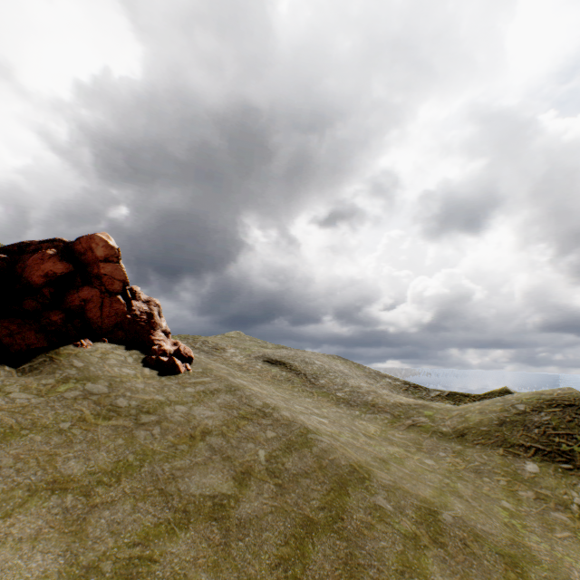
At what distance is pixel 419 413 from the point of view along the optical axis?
1175 inches

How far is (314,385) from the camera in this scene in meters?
36.4

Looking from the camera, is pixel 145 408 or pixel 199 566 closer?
pixel 199 566

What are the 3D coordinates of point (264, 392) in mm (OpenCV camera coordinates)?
(-1964, 7820, 22047)

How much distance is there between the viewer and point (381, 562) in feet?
32.4

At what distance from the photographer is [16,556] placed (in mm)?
7223

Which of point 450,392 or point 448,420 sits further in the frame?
point 450,392

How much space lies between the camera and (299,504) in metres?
11.6

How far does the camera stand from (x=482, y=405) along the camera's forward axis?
29.3 meters

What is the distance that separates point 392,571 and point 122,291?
892 inches

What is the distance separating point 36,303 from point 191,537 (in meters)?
18.1

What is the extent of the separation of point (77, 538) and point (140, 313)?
17.6 meters

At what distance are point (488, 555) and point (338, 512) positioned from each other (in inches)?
242

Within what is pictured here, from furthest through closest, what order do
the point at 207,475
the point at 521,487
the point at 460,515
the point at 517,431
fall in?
the point at 517,431, the point at 521,487, the point at 460,515, the point at 207,475

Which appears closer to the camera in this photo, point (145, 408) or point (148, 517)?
point (148, 517)

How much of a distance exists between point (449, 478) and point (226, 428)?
47.6ft

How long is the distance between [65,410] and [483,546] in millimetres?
18725

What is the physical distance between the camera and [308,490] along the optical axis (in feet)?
40.4

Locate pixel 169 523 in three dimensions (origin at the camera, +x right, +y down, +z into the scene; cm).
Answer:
(-398, 767, 953)

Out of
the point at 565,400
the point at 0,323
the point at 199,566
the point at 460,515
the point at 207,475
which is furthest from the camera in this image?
the point at 565,400

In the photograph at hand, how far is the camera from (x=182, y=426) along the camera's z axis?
47.2 ft

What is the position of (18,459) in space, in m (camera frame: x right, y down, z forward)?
(-9.27, 5.77, 9.91)

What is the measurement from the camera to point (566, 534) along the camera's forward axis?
14.7 meters
